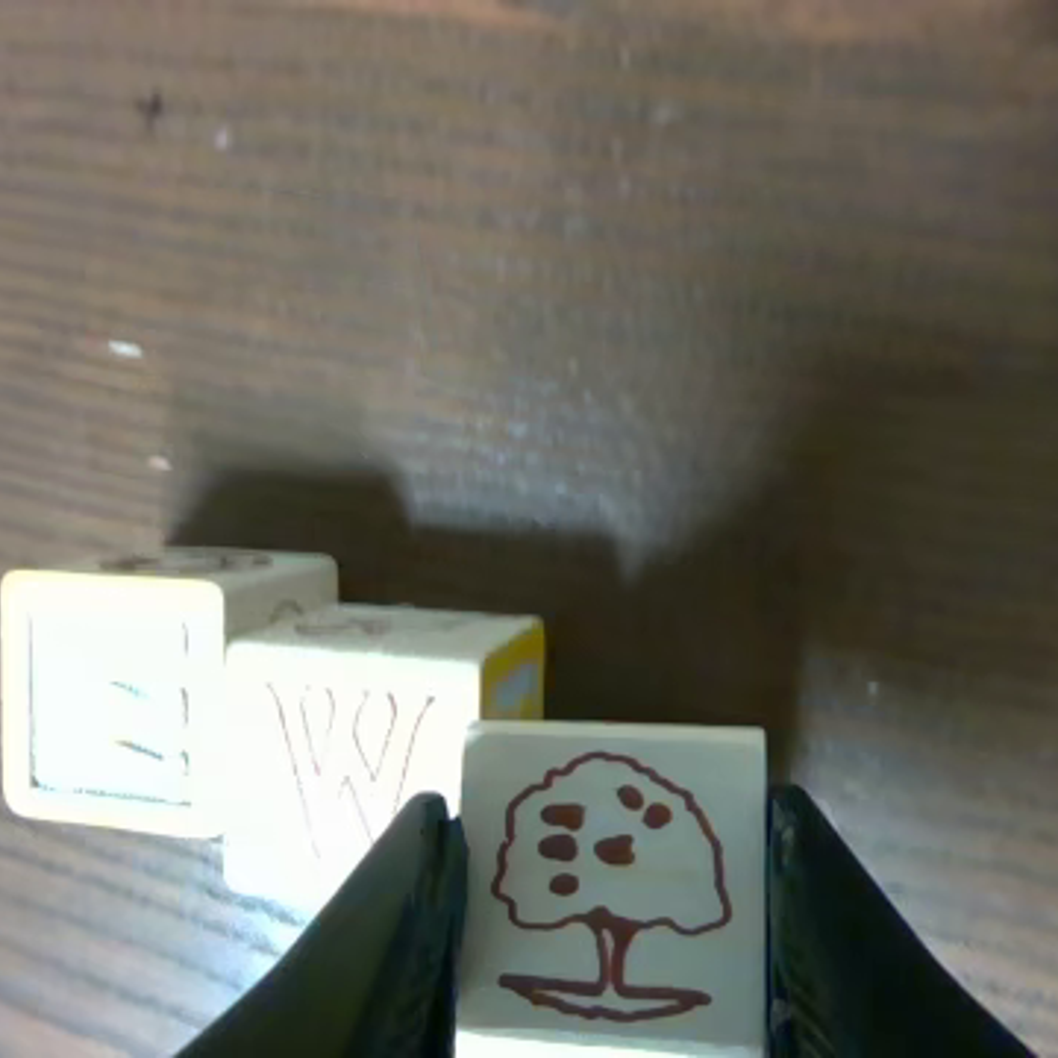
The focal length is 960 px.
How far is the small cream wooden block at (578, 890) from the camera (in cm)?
8.5
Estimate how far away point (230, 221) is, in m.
0.14
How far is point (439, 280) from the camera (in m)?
0.13
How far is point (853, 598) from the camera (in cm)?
12.4
